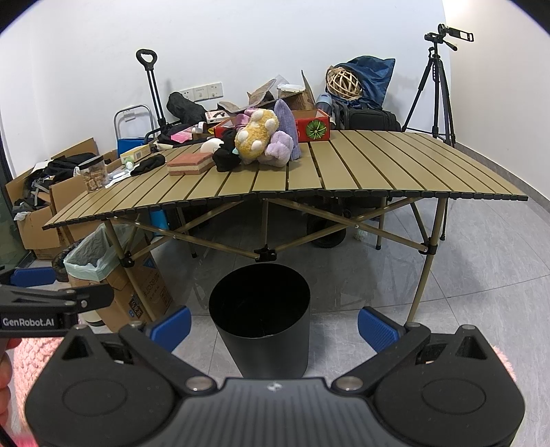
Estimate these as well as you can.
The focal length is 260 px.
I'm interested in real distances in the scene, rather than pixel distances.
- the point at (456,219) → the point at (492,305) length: 646 millimeters
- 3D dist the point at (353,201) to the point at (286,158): 798 millimeters
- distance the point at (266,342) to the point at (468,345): 413 millimeters
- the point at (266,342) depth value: 449 millimeters
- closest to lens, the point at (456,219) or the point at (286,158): the point at (286,158)
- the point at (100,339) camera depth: 74 millimeters
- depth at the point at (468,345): 70 millimeters
